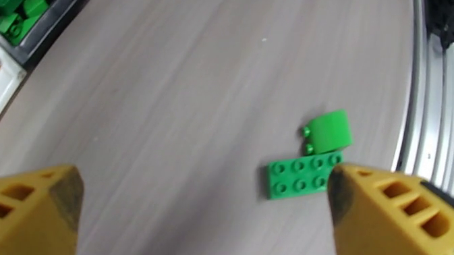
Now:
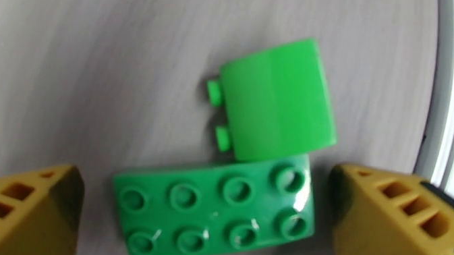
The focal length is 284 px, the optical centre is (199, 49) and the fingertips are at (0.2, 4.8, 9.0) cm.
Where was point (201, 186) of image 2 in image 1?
[305, 161]
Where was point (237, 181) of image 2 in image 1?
[317, 160]
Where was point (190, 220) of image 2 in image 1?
[300, 175]
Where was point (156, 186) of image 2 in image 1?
[288, 162]
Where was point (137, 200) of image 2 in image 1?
[281, 168]
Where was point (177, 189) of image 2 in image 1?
[297, 163]
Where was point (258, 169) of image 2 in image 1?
[325, 156]
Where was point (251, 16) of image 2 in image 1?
[318, 101]
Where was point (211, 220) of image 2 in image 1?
[308, 176]
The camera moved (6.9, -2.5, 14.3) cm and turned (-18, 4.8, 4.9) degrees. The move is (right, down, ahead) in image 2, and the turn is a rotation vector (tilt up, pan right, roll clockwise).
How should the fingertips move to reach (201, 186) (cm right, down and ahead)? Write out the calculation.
Match in image 1: (305, 161)
Lens distortion: too large to triangulate
Depth ≈ 7.7 cm
Right of the camera ≈ 0.1 cm
Down from the camera ≈ 4.1 cm
From the fingertips = (right, down, depth) − fingertips = (0.1, 4.1, 7.7) − (0.2, 4.8, 9.0) = (-0.1, -0.7, -1.3) cm
Between the fingers? maybe
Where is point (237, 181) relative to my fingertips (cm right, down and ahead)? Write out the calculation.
Match in image 1: (317, 160)
Lens distortion: too large to triangulate
Depth ≈ 7.6 cm
Right of the camera ≈ 1.1 cm
Down from the camera ≈ 3.9 cm
From the fingertips = (right, down, depth) − fingertips = (1.1, 3.9, 7.6) − (0.2, 4.8, 9.0) = (0.9, -0.9, -1.4) cm
Between the fingers? maybe
